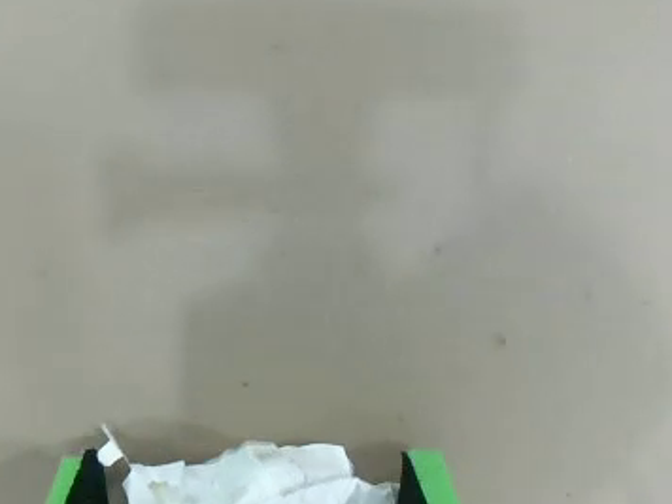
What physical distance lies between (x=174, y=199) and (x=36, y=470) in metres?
0.073

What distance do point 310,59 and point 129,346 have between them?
7.2cm

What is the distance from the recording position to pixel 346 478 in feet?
0.416

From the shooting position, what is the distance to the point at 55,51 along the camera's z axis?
13.2 cm

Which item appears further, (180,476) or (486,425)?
(486,425)

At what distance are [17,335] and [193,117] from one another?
0.203 feet

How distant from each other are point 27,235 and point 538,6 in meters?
0.120

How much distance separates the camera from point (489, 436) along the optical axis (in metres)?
0.152

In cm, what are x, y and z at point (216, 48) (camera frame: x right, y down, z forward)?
(-2.4, -4.2, 13.5)

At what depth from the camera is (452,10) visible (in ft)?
0.448

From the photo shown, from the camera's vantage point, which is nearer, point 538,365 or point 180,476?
point 180,476

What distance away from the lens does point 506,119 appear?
14.1cm

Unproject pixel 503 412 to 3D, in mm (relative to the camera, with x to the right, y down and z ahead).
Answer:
(39, 36, 151)

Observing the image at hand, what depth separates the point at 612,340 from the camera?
0.150m

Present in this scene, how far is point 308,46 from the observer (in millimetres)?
136

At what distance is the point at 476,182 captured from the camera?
0.468 feet

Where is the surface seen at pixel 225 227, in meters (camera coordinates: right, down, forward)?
(-0.023, -0.005, 0.140)

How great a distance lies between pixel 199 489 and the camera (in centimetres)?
12.4

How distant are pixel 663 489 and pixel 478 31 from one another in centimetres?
12.2

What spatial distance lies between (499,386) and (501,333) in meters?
0.012
